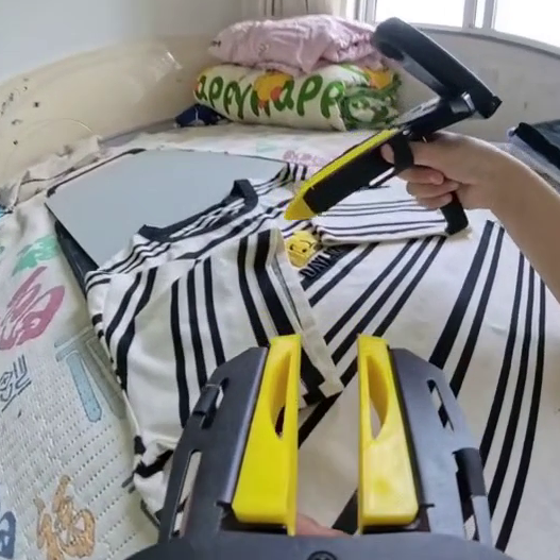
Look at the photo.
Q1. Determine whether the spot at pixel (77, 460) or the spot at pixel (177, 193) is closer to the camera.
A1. the spot at pixel (77, 460)

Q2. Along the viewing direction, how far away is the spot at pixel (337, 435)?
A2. 0.184 m

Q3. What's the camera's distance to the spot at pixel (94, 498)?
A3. 0.166 m

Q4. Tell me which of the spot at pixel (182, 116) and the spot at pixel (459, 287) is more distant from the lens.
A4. the spot at pixel (182, 116)

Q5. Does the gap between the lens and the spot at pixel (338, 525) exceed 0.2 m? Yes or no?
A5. no

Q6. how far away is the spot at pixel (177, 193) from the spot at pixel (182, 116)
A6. 1.443 m

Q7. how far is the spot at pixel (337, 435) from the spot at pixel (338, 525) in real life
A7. 0.063 m

